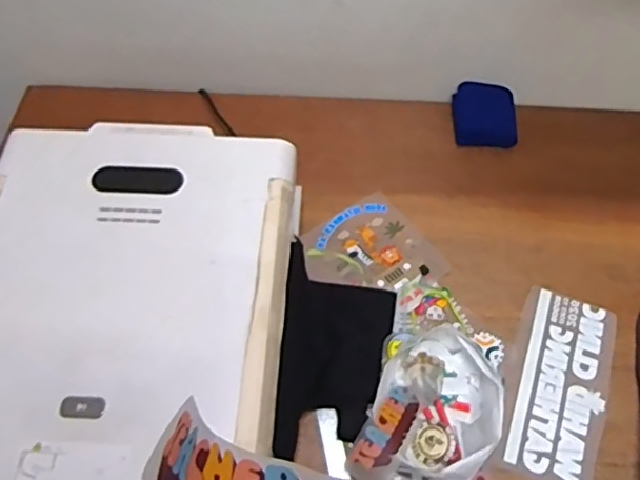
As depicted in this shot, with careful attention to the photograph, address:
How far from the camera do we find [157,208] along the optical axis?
2.607ft

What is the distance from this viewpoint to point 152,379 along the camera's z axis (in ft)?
2.259

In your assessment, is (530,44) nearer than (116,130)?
No

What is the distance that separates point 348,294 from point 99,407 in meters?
0.387

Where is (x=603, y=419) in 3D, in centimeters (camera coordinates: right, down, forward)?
(39.7, 25.1, 81.8)

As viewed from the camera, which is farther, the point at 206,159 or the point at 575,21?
the point at 575,21

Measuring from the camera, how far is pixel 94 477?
63.5cm

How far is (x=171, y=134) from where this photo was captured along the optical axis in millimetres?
853

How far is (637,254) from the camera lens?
94.6 centimetres

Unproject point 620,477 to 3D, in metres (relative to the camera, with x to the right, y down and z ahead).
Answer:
(0.401, 0.316, 0.780)

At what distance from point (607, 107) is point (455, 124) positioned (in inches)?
11.68

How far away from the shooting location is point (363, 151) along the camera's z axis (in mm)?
1052

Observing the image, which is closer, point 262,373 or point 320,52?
point 262,373

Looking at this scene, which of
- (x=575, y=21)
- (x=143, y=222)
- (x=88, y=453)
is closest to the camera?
(x=88, y=453)

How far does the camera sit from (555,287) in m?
0.923

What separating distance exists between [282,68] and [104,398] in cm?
68.8

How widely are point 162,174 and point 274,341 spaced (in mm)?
283

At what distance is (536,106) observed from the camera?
109.5cm

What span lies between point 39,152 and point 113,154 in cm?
10.1

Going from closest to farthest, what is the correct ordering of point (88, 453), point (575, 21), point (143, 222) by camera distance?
point (88, 453) < point (143, 222) < point (575, 21)

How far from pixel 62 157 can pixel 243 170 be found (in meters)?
0.247

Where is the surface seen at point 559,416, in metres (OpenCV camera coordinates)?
(0.336, 0.247, 0.823)

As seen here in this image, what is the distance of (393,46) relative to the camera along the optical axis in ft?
3.412
